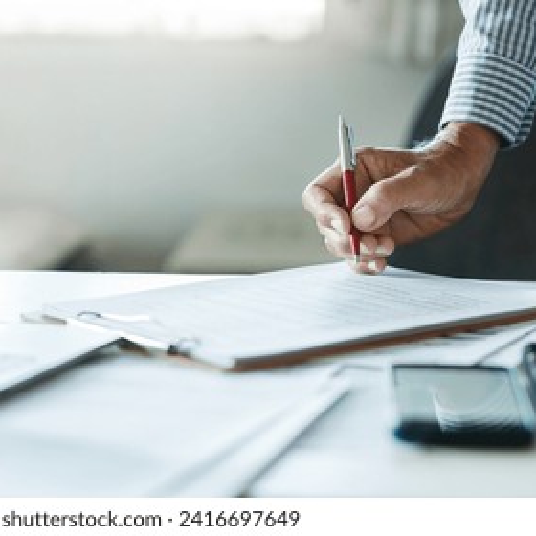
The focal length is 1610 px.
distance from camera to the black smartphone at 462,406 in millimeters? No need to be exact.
~958mm.
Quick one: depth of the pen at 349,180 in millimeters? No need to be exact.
~1389mm.
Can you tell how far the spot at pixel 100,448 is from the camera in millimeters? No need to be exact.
~923mm.
